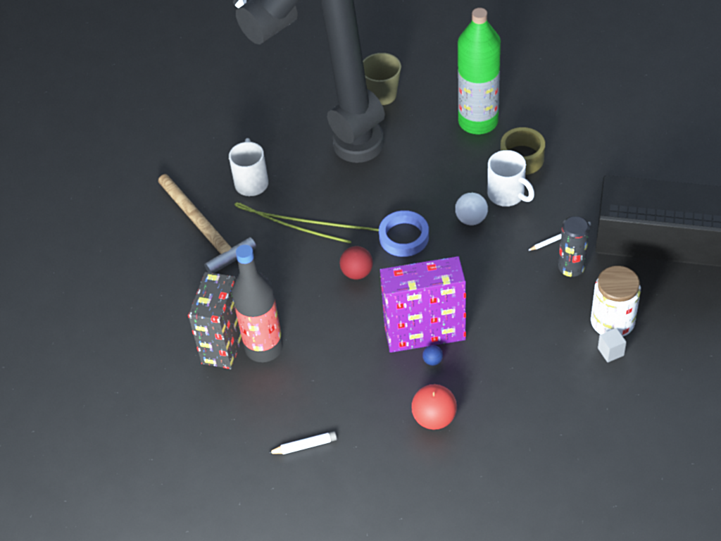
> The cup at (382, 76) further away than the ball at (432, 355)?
yes
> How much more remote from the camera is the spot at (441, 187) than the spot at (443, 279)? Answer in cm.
39 cm
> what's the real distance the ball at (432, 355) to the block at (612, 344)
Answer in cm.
34 cm
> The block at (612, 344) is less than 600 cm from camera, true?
yes
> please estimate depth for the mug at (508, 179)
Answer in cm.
277 cm
